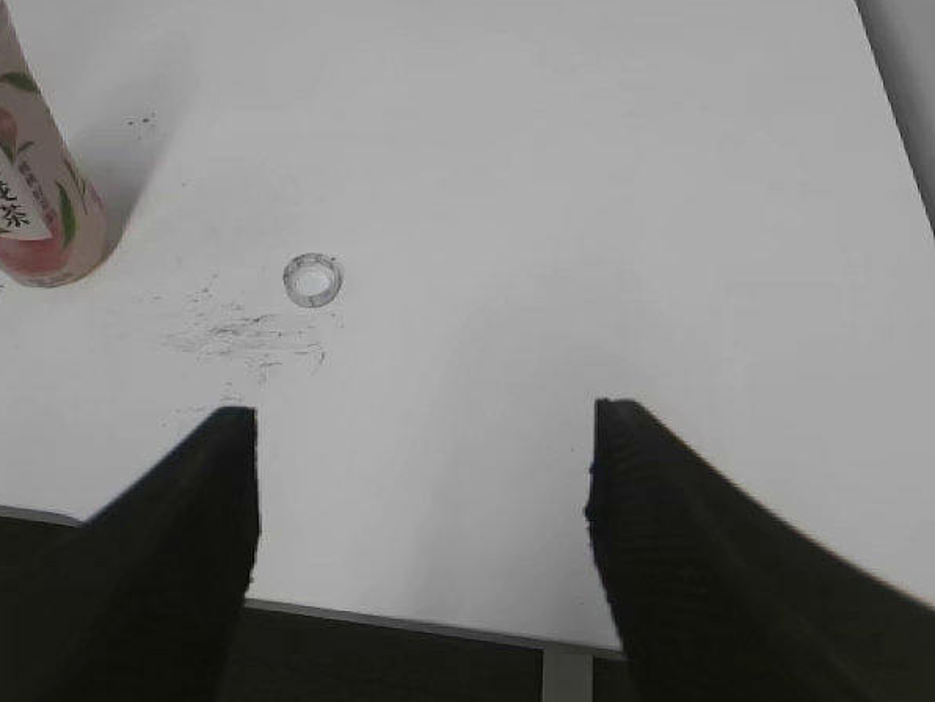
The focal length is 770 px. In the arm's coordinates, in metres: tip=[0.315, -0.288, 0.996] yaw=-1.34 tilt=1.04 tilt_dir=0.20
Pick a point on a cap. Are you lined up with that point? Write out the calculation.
Cap: pixel (314, 277)
Going straight down, the gripper lands at: (394, 696)
Error right in the image ~ -0.047 m
Error up in the image ~ 0.214 m
Image right, in the arm's axes = (cos(yaw), sin(yaw)) = (cos(-1.34), sin(-1.34)) = (0.229, -0.973)
Image up, in the arm's axes = (-sin(yaw), cos(yaw)) = (0.973, 0.229)
Move = error right * image right + error up * image up = -0.047 * (0.229, -0.973) + 0.214 * (0.973, 0.229) = (0.197, 0.095) m
Goal = tip + move = (0.315, -0.288) + (0.197, 0.095) = (0.512, -0.193) m
Distance to move = sqrt(0.197**2 + 0.095**2) = 0.219 m
Lined up (within 0.02 m)? 0.219 >= 0.02, so no
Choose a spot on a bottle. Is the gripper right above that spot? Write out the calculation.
Bottle: pixel (11, 157)
Going straight down, the gripper lands at: (394, 696)
Error right in the image ~ -0.182 m
Error up in the image ~ 0.218 m
Image right, in the arm's axes = (cos(yaw), sin(yaw)) = (cos(-1.34), sin(-1.34)) = (0.229, -0.973)
Image up, in the arm's axes = (-sin(yaw), cos(yaw)) = (0.973, 0.229)
Move = error right * image right + error up * image up = -0.182 * (0.229, -0.973) + 0.218 * (0.973, 0.229) = (0.170, 0.227) m
Goal = tip + move = (0.315, -0.288) + (0.170, 0.227) = (0.485, -0.061) m
Distance to move = sqrt(0.170**2 + 0.227**2) = 0.284 m
Lined up (within 0.02 m)? 0.284 >= 0.02, so no
